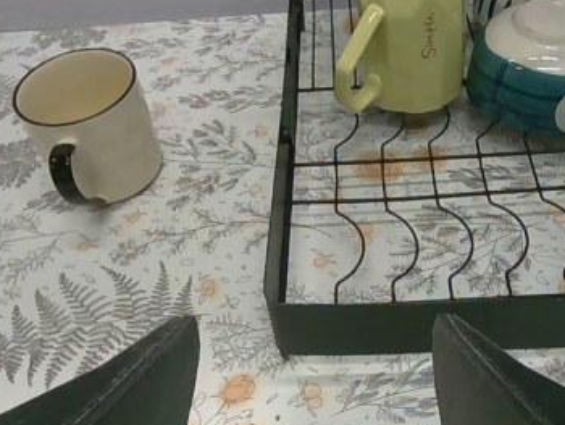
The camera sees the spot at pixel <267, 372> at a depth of 0.389 m.
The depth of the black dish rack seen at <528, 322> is 0.330 m.
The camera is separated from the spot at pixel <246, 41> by 0.638 m.
